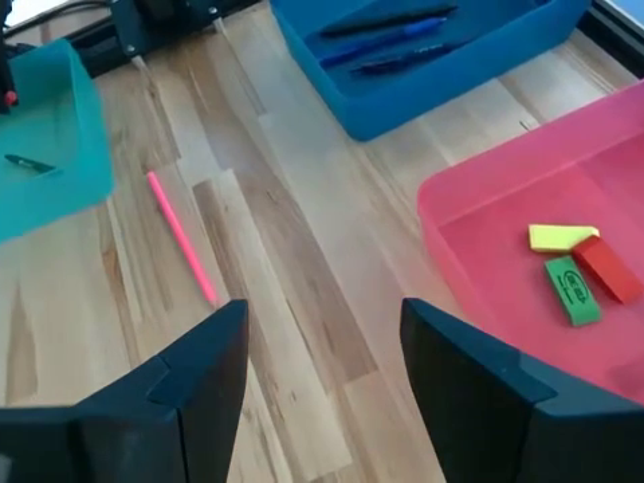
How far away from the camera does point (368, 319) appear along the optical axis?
0.34 m

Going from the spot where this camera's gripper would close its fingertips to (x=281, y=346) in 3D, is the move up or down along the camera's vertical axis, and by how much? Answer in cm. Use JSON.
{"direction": "down", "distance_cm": 6.4}

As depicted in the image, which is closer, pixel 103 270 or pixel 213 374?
pixel 213 374

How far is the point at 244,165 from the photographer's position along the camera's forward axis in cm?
42.7

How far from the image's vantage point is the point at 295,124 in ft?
1.45

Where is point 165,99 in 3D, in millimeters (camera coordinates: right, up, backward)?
(-179, 162, -484)

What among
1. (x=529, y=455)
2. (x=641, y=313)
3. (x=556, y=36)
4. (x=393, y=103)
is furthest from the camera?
(x=556, y=36)

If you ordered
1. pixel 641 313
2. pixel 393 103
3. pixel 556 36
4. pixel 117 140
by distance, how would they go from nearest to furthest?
pixel 641 313, pixel 393 103, pixel 556 36, pixel 117 140

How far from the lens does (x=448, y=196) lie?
34.3 cm

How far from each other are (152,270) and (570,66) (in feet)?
1.42

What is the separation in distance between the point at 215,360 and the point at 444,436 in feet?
0.15

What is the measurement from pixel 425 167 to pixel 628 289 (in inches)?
6.94

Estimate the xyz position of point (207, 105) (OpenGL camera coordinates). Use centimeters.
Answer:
(-12.7, 15.0, -47.1)

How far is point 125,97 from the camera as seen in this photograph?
49.4cm

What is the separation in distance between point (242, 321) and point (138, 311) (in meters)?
0.32

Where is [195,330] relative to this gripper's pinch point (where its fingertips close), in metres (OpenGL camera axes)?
(-0.027, 0.001, 0.026)

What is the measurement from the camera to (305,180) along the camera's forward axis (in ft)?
1.34

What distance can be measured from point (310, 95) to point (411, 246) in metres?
0.20

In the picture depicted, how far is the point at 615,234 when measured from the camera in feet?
1.14

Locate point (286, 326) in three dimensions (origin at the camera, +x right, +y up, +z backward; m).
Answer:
(-0.029, -0.068, -0.349)

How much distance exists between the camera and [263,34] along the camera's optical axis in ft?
1.67

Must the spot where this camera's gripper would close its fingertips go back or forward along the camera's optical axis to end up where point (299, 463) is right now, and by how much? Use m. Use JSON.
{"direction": "forward", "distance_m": 0.194}

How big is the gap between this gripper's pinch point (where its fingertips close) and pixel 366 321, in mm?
240

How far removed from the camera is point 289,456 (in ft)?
1.00

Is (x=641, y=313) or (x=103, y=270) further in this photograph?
(x=103, y=270)

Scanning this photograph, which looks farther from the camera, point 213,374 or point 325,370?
point 325,370

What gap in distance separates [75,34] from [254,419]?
1.708ft
